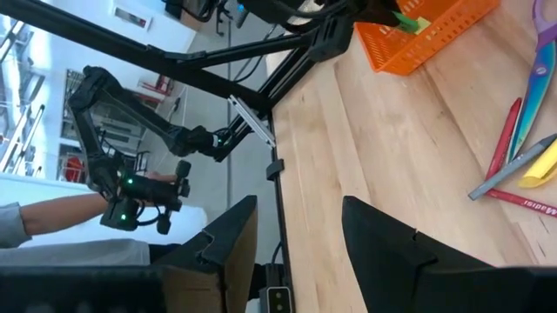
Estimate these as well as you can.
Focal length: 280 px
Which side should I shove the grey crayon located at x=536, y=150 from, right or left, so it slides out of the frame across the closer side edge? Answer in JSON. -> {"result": "left"}
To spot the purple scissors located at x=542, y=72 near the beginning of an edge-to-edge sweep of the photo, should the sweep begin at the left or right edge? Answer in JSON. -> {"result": "right"}
